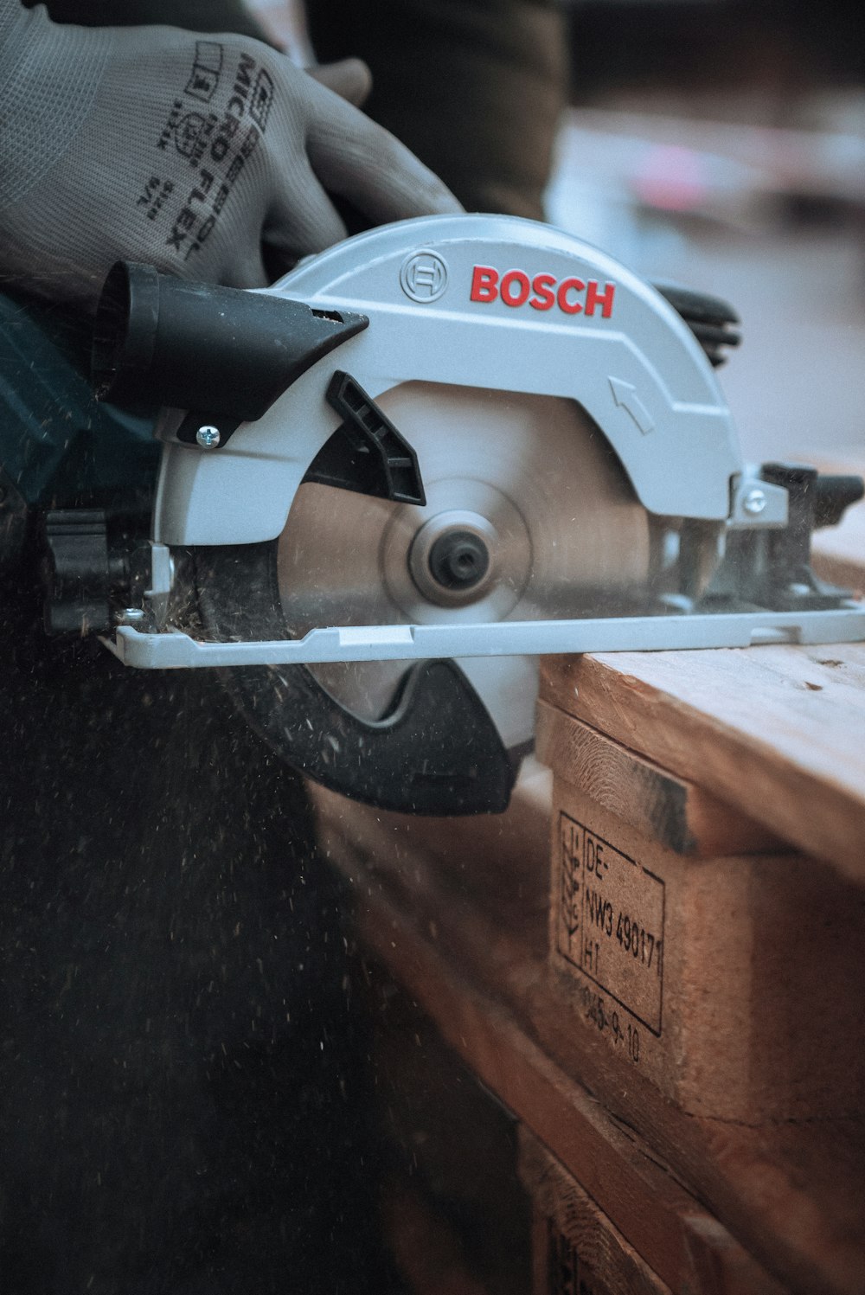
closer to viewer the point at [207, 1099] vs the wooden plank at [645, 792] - the wooden plank at [645, 792]
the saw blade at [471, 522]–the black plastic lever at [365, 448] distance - 5.5 centimetres
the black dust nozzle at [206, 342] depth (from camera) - 55.0 centimetres
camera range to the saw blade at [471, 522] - 62.5 centimetres
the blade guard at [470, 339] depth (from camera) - 60.1 centimetres
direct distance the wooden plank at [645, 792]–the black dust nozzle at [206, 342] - 20.3 centimetres
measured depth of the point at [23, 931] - 64.7 centimetres
